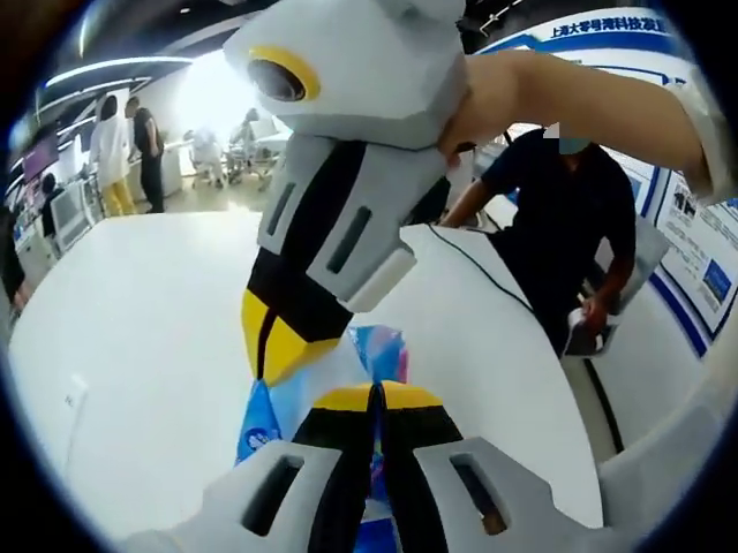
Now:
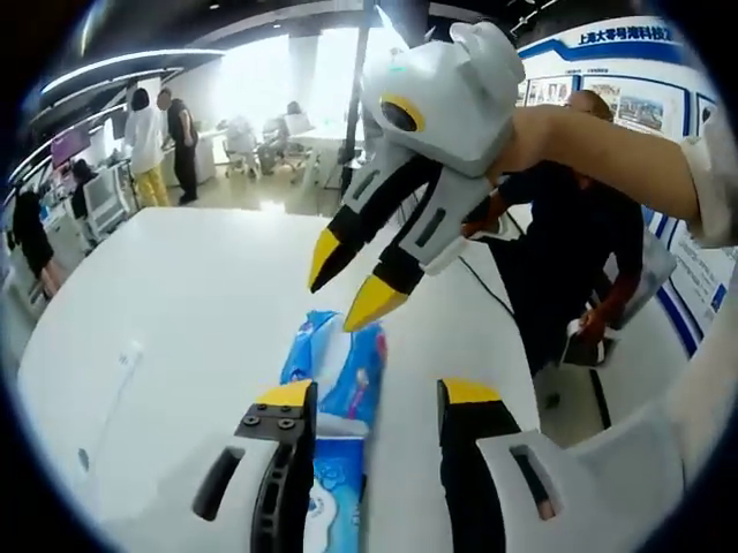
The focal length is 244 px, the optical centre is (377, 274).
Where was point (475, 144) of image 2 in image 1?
moved
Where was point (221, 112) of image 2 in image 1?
[188, 122]
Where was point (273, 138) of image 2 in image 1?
[239, 147]
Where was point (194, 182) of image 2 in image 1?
[160, 195]
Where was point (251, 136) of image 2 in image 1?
[218, 145]
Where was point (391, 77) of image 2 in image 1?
moved
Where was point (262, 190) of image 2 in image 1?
[229, 199]
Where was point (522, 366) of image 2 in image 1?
[556, 370]
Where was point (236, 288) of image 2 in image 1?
[185, 304]
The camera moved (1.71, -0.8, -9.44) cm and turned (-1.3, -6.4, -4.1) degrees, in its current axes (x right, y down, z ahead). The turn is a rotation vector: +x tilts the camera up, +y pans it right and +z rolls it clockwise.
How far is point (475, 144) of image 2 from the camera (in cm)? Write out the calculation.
Same point in image 1: it moved, so can't triangulate
Estimated depth ~ 10.2 cm
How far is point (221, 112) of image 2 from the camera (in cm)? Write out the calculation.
Same point in image 1: (188, 122)
Lens distortion: too large to triangulate
Estimated depth ~ 320.7 cm
